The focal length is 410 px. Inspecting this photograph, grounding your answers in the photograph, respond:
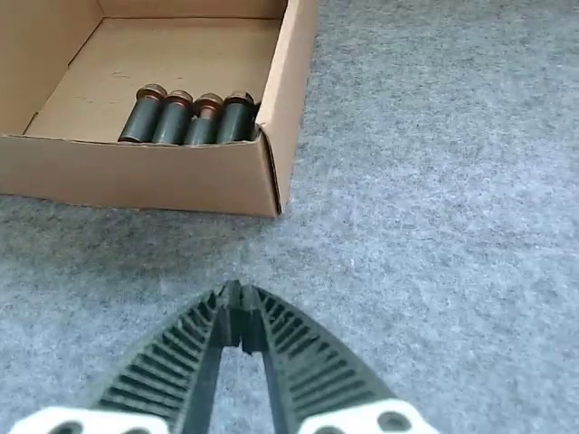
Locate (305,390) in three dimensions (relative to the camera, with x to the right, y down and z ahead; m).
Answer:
(0.005, 0.037, 0.085)

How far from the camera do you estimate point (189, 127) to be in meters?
0.225

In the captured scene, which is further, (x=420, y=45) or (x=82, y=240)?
(x=420, y=45)

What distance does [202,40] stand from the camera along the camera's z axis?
0.307 meters

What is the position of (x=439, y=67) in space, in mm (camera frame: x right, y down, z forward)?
(99, -91, 259)

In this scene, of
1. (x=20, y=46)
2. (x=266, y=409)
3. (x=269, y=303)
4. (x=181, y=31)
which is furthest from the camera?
(x=181, y=31)

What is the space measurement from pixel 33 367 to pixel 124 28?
0.849 feet

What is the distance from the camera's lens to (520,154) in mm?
216

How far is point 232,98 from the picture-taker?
0.752 ft

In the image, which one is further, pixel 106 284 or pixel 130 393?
pixel 106 284

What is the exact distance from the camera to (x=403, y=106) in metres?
0.244

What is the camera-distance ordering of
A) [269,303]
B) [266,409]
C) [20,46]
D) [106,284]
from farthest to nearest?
1. [20,46]
2. [106,284]
3. [266,409]
4. [269,303]

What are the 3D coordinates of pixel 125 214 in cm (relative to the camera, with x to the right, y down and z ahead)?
(-8.6, 0.1, 22.4)

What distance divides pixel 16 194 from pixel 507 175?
267mm

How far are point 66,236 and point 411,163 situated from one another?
19.1 cm

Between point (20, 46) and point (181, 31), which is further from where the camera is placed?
point (181, 31)

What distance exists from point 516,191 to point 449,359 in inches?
3.68

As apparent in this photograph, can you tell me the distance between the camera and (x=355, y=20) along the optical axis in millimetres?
302

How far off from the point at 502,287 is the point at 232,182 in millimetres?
128

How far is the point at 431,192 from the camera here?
0.209 meters

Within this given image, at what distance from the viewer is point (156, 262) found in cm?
20.6

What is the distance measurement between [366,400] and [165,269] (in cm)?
14.3

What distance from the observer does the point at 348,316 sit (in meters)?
0.180
